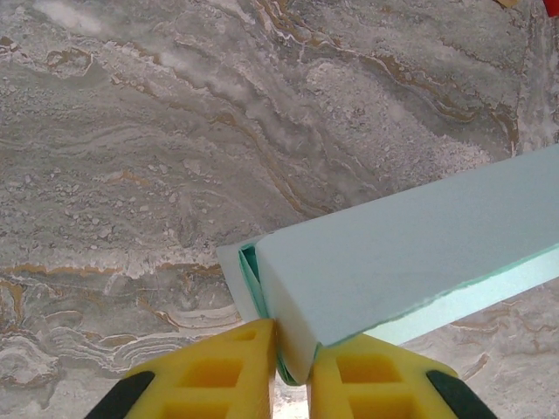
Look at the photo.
the spot at x=482, y=16 vs the spot at x=26, y=40 farther:
the spot at x=482, y=16
camera-to-spot at x=385, y=286 distance:
8.1cm
sensor-to-spot at x=223, y=219 distance:
19.3cm
distance camera to the spot at x=120, y=17:
19.1cm
